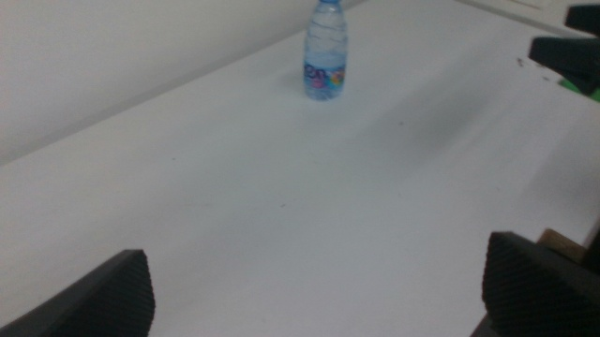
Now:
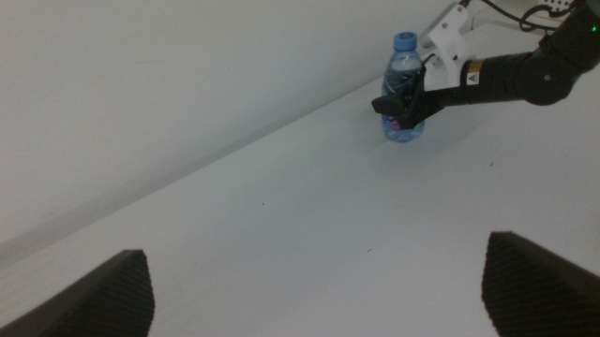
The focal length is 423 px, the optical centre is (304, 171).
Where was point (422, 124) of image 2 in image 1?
[342, 83]
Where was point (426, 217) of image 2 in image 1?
[339, 173]
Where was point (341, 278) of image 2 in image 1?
[254, 233]
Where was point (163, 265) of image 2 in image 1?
[60, 222]
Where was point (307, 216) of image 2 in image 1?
[220, 172]
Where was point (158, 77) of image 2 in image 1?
[52, 13]
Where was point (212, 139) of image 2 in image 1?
[118, 88]
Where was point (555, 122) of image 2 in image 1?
[462, 86]
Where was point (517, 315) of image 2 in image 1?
on the gripper
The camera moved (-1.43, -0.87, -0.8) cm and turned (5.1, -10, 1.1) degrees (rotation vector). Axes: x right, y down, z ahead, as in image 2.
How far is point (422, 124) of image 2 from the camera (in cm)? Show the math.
In image 1: (342, 83)
Lens distortion: small
Corrected for the turn = (342, 83) rotated by (-5.1, 10, -1.1) degrees = (416, 118)
Shift in x = 416 - 422 = -6 px, too small to triangulate
Depth: about 65.4 cm
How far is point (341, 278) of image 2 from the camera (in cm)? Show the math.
In image 1: (254, 233)
Lens distortion: small
Corrected for the turn = (254, 233) rotated by (-5.1, 10, -1.1) degrees = (329, 272)
Shift in x = 329 - 341 = -12 px
Pixels from centre = 329 - 304 = 25 px
Depth = (focal length * move right - pixels from centre * move ahead) / shift = (423 * (-1.43) - 25 * (-0.8)) / (-12) = (-604.89 - (-20)) / (-12) = -584.89 / (-12) = 48.7 cm
